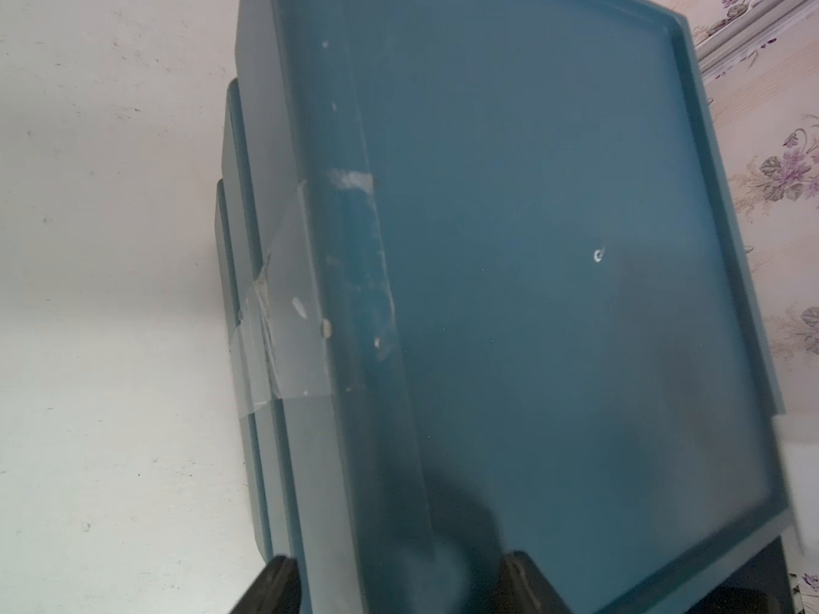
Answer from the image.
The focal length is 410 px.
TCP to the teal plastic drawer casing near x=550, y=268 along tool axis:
6.5 cm
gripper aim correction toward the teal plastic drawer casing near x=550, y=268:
right by 4.8 cm / up by 4.9 cm
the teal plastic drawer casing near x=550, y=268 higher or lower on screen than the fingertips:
higher
